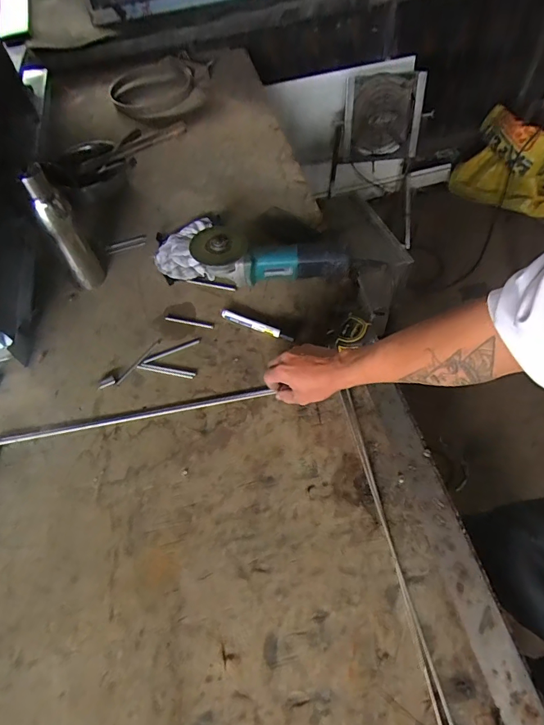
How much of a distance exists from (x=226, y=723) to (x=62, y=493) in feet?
1.181

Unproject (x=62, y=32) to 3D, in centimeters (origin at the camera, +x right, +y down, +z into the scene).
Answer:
(-69.2, -109.0, 138.8)

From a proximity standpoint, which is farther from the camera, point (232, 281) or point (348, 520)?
point (232, 281)

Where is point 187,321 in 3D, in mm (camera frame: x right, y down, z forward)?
(-154, -75, 769)

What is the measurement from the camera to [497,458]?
54.58 inches

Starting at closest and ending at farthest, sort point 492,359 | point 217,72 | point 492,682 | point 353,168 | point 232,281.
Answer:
1. point 492,359
2. point 492,682
3. point 232,281
4. point 217,72
5. point 353,168

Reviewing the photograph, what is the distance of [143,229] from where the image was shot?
0.910m

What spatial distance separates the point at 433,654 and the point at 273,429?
33.5 cm

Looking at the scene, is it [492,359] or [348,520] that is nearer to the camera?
[492,359]

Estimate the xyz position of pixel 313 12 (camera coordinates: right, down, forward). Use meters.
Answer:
(0.155, -1.309, 1.571)

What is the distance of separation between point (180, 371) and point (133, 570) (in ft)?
1.005

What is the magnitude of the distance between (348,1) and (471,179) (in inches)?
41.15

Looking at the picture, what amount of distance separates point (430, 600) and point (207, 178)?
95.0 centimetres

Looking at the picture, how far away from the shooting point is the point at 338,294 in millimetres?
782

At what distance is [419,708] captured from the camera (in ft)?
1.484

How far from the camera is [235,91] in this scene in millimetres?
1314

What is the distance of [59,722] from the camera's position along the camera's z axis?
0.463 meters

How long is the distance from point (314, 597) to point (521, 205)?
2205 mm

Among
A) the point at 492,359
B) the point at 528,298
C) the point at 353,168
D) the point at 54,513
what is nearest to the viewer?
the point at 528,298

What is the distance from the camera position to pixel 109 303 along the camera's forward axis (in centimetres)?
80.0

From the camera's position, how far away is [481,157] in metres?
2.096

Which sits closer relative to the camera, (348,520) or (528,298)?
(528,298)

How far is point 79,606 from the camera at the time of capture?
525 mm
